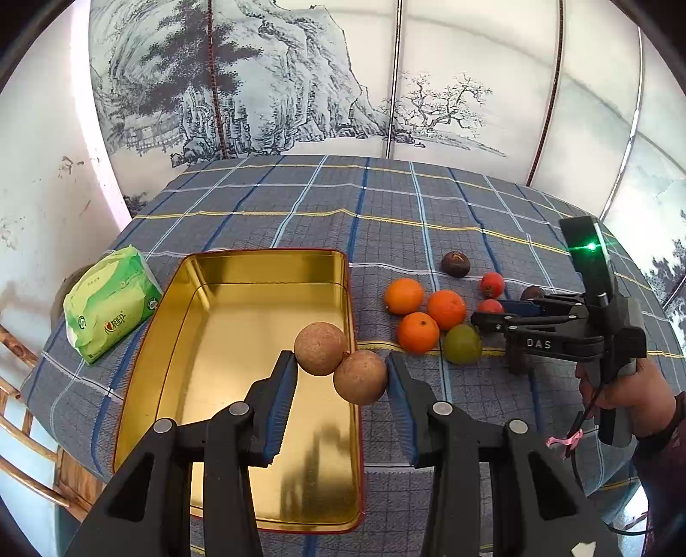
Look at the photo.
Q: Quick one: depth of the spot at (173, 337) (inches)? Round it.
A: 9 inches.
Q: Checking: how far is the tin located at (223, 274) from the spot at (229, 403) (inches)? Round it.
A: 6 inches.
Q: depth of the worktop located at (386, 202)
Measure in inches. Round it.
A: 17 inches.
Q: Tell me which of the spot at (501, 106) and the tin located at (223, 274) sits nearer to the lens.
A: The tin located at (223, 274).
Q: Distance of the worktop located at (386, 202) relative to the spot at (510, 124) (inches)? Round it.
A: 22 inches.
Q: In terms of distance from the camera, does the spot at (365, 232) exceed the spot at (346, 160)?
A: Nope.
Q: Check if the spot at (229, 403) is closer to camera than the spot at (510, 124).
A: Yep.
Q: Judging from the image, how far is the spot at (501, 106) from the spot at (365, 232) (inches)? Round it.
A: 25 inches.
